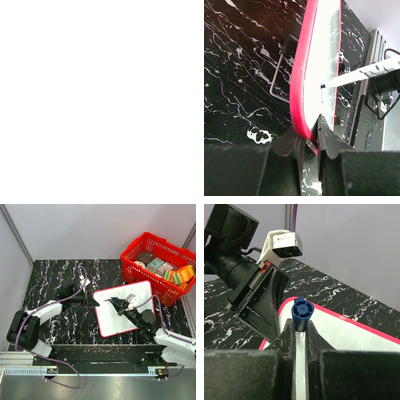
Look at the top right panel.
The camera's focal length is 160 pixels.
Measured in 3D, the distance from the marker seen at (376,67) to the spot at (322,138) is 0.076 m.
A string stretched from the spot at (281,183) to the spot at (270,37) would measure 0.322 m.
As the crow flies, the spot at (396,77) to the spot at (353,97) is 0.134 m.
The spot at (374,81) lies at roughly 0.509 m from the camera.
